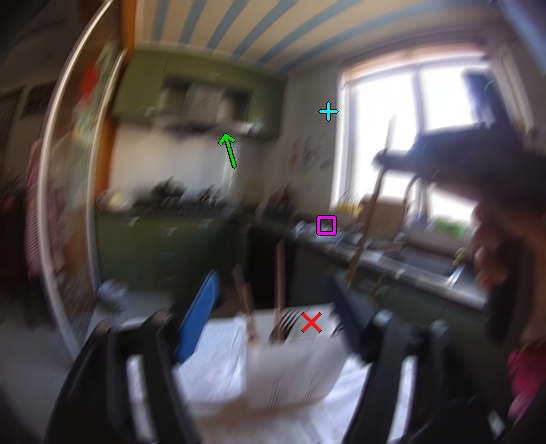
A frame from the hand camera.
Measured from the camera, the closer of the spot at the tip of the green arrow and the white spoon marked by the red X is the white spoon marked by the red X.
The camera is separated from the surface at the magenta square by 1.65 meters.
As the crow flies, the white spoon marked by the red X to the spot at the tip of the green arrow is 2.19 meters.
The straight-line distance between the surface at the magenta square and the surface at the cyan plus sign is 1.02 meters.
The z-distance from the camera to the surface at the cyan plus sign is 1.66 meters.
